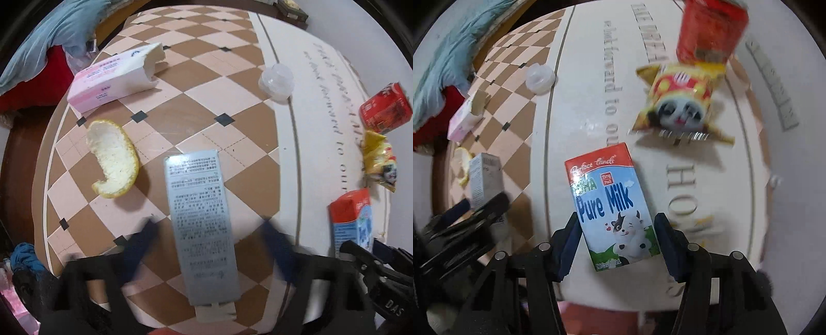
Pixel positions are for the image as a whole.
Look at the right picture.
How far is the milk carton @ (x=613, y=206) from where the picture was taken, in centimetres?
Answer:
The camera is 11 cm from the milk carton @ (x=613, y=206).
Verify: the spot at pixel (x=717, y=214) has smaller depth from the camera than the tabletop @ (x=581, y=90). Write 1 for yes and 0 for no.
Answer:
1
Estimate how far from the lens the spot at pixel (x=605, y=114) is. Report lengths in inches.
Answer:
Depth: 7 in.
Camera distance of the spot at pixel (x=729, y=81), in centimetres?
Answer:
16 cm.
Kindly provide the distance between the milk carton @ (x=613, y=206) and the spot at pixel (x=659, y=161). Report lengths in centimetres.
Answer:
~8 cm
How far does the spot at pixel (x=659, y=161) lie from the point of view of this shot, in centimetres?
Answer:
It's about 16 cm away.
